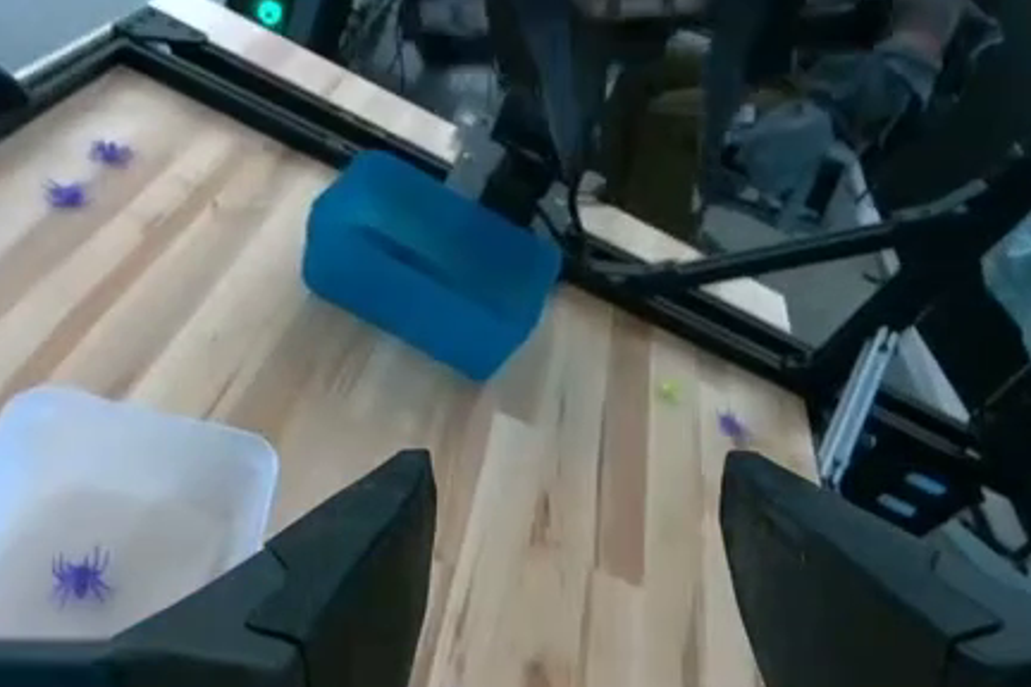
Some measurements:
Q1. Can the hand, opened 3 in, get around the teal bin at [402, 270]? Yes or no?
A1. no

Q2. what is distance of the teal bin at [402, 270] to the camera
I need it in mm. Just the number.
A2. 549

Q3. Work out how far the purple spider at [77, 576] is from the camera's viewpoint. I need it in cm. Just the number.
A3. 37.8

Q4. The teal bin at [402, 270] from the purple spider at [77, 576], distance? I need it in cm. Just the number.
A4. 27.6

